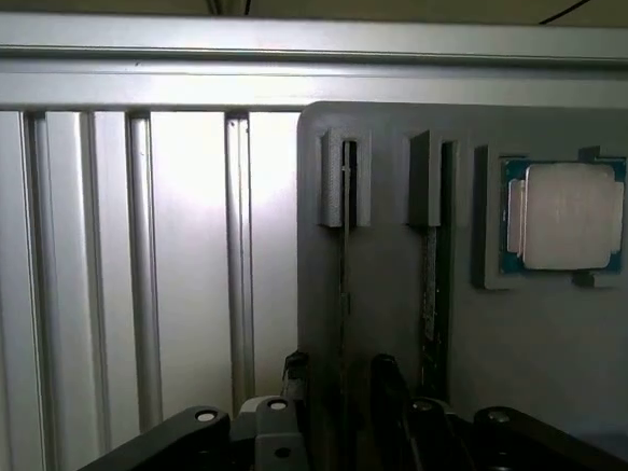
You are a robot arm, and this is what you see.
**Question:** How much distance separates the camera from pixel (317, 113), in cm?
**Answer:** 17.0 cm

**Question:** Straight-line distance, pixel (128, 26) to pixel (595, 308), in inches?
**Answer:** 9.0 in

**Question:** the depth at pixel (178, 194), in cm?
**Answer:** 17.3 cm

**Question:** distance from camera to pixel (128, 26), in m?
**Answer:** 0.166 m

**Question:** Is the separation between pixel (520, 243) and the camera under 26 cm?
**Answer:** Yep

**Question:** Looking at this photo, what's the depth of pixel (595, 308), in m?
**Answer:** 0.186 m

